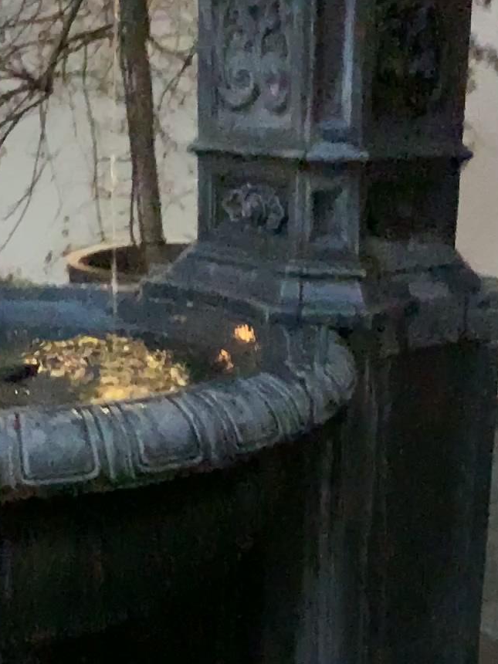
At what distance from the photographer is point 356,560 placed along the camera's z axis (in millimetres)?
1361

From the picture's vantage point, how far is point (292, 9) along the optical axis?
127cm

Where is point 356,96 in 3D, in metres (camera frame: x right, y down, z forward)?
(0.11, -0.23, 1.27)

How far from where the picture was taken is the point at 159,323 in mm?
1355

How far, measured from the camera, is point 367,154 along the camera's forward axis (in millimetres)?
1292

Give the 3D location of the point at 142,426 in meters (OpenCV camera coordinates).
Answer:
(-0.08, 0.07, 0.92)

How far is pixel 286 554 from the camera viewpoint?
1.29 m

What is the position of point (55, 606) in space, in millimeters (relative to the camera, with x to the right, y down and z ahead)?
(-157, 222, 986)

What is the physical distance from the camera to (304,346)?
114 centimetres

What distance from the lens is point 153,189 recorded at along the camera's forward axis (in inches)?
103

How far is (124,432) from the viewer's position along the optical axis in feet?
2.99

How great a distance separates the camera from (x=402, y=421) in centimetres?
137
